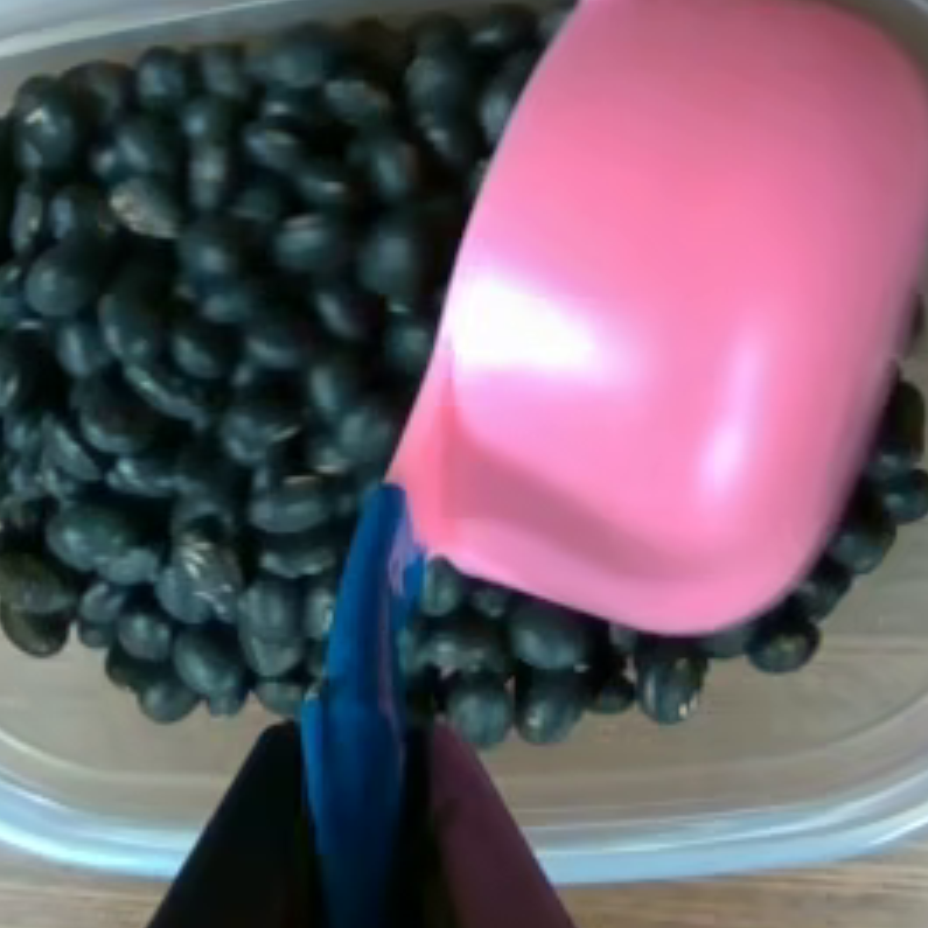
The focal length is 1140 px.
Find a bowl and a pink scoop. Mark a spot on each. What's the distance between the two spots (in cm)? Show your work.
Bowl: pixel (824, 761), depth: about 13.9 cm
Pink scoop: pixel (709, 201), depth: about 10.9 cm
Difference in the image plane: about 6.9 cm
Depth difference = 13.9 - 10.9 = 3.0 cm
Distance = sqrt(difference in the image plane^2 + depth difference^2) = sqrt(6.9^2 + 3.0^2) = 7.5 cm
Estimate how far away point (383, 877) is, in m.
0.073
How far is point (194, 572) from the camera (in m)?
0.147
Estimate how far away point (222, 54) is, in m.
0.137
